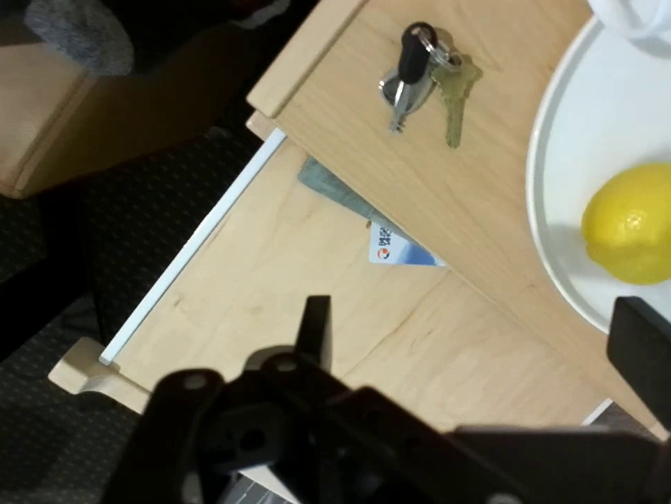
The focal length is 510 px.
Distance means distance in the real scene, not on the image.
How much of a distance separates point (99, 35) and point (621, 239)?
304 millimetres

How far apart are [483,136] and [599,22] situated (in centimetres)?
8.7

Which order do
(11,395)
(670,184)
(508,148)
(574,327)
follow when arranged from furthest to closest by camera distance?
(11,395)
(574,327)
(508,148)
(670,184)

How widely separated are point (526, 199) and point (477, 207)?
31 mm

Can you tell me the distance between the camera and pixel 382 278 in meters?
0.375

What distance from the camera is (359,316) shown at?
1.255 ft

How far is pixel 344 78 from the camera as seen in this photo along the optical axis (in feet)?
0.987

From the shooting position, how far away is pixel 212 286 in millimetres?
373

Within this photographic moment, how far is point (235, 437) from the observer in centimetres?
11.3

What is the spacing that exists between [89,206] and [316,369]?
3.437 ft

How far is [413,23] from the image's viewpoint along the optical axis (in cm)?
28.3

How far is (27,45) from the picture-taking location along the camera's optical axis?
333mm

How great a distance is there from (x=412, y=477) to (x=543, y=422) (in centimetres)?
39.3

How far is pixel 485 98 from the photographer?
0.994 ft

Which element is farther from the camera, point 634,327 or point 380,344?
point 380,344

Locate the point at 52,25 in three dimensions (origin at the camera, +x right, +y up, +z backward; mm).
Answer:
(-140, 113, -270)

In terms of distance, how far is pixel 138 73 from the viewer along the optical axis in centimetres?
31.5

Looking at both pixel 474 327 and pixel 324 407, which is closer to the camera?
pixel 324 407

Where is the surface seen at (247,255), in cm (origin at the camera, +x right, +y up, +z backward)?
(-6.1, -0.2, -36.7)

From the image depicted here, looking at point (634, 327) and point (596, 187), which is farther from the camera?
point (596, 187)

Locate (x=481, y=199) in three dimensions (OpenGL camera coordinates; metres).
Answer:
(0.094, 0.033, -0.322)

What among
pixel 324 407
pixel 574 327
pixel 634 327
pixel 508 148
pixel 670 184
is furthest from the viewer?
pixel 574 327
